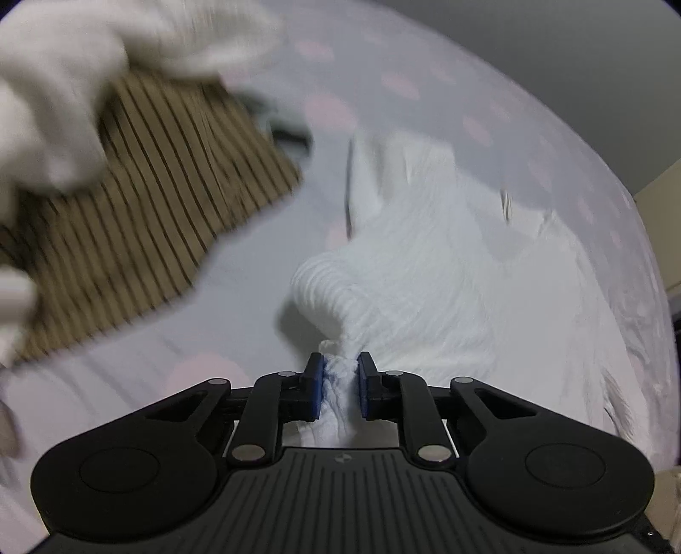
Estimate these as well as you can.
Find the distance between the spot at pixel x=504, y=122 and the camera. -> In this image, the depth of the spot at pixel x=504, y=122 is roughly 52.5 cm.
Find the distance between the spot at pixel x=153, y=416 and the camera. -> In this image, the depth of the spot at pixel x=153, y=416 is roughly 7.0 cm.
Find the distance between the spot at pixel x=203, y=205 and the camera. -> In this image, the depth of the spot at pixel x=203, y=205 is roughly 21.9 cm.
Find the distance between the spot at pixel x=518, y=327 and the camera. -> In this image, the depth of the spot at pixel x=518, y=327 is roughly 30.4 cm.
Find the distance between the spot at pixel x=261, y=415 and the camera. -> In this image, the depth of the spot at pixel x=261, y=415 is roughly 7.6 cm.
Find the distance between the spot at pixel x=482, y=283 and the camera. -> In this image, the depth of the spot at pixel x=482, y=283 is roughly 30.7 cm.
